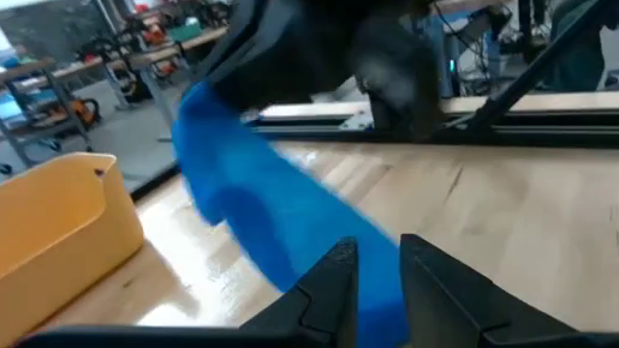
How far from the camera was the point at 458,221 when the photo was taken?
15.56 inches

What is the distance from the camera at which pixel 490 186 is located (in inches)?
16.93

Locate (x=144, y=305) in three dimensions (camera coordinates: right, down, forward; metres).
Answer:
(-0.179, 0.144, 0.432)

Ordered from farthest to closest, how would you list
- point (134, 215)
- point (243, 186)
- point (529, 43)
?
point (529, 43), point (134, 215), point (243, 186)

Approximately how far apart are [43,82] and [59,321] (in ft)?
14.971

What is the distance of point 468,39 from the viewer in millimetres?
2233

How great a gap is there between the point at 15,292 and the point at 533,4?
2.978 meters

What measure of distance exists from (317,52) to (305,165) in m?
0.434

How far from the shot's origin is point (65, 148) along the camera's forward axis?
4564mm

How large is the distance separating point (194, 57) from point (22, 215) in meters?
3.485

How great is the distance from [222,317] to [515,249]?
28.3 centimetres

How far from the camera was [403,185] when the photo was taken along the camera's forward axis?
0.489m

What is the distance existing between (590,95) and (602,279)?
35.8cm

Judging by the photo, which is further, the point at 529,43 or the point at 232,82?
the point at 529,43

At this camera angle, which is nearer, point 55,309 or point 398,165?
point 55,309

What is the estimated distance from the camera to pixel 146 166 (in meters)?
3.518

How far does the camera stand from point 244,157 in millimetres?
207

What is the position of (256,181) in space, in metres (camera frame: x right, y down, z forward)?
(-0.027, 0.004, 0.203)

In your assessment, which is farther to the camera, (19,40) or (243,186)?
(19,40)

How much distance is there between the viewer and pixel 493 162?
470 mm

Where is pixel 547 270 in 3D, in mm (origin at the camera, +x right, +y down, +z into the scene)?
(198, 81, 307)

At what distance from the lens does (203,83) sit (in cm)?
21.3

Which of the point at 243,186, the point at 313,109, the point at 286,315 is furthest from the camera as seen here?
the point at 313,109
